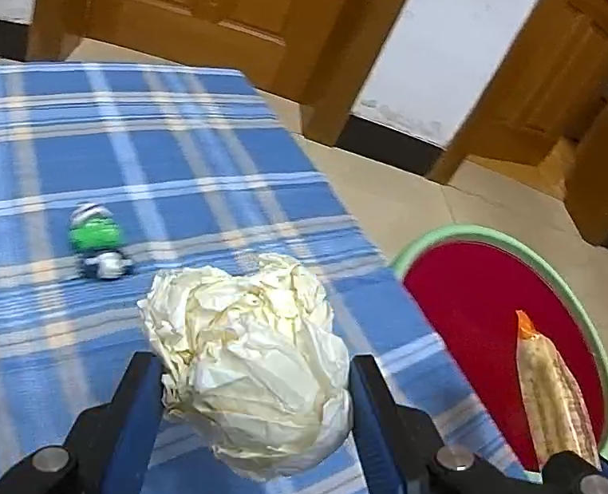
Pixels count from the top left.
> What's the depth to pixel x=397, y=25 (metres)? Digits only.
1.233
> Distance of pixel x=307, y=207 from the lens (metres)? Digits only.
0.335
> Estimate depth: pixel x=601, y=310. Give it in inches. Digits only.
61.3
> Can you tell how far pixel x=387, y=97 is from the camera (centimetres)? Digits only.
140.1
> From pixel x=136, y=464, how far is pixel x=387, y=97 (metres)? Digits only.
1.430
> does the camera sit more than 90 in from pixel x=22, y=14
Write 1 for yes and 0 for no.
0
